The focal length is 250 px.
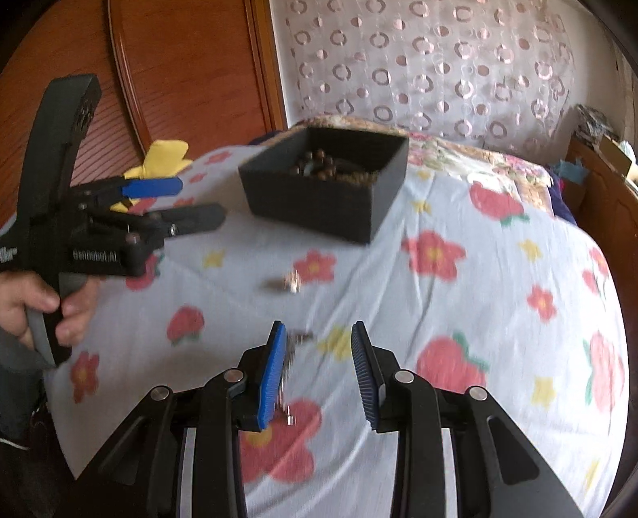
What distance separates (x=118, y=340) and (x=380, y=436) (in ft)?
0.71

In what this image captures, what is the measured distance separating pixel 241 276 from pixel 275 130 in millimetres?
1322

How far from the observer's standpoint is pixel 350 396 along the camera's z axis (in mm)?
123

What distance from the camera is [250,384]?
0.07 metres

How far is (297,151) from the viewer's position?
0.28m

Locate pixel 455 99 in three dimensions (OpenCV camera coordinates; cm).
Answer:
(100.8, -119.8, 136.1)

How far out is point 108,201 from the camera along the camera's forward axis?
14.3cm

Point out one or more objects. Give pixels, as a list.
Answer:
- thin metal chain (291, 348)

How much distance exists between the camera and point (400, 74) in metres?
1.43

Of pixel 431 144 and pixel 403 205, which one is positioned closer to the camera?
pixel 403 205

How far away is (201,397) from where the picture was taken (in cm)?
6.2

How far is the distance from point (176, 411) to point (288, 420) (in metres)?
0.08

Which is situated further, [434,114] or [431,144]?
[434,114]

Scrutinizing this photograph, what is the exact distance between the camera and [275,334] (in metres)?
0.10

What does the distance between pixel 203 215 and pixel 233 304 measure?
71 millimetres

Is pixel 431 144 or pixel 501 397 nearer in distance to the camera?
pixel 501 397

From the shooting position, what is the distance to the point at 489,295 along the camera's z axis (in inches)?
6.11

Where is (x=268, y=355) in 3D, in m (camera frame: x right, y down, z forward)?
(-0.018, 0.034, 0.083)
